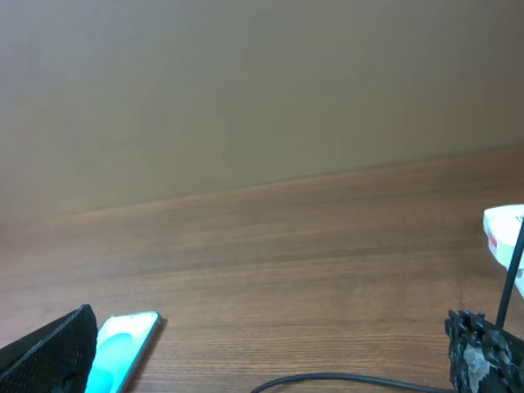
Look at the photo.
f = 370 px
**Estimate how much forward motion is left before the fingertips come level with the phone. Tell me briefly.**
Approx. 0.208 meters.

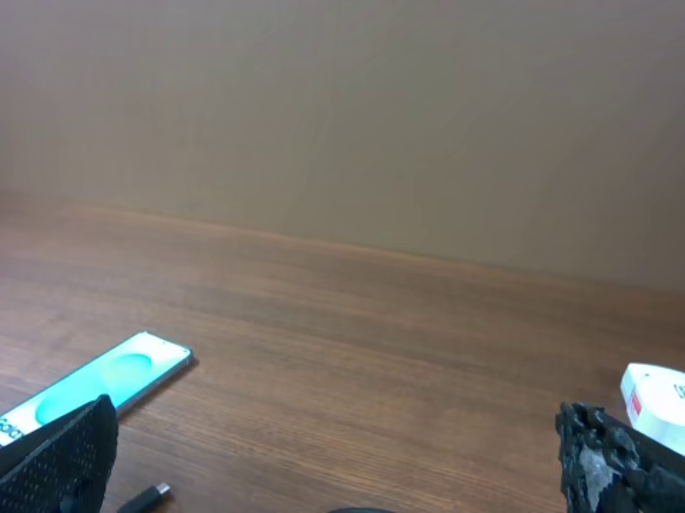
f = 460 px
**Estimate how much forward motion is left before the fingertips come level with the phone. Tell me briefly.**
Approx. 0.236 meters.

